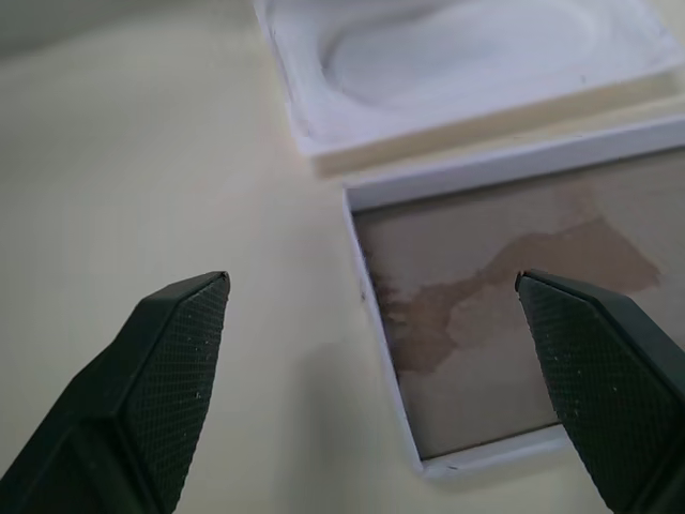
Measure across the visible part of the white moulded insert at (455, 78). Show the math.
Real size ≈ 16.7 cm
Opposite edges: (283, 78), (642, 78)
Size in pixels = 642 - 283 = 359 px
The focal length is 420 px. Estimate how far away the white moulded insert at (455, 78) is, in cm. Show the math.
Distance = focal length × real size / size in pixels = 420 × 16.7 / 359 = 19.5 cm
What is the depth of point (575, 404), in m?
0.077
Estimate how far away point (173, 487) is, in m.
0.068
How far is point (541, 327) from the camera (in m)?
0.091
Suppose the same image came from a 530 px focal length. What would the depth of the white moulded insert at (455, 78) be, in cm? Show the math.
Distance = focal length × real size / size in pixels = 530 × 16.7 / 359 = 24.7 cm
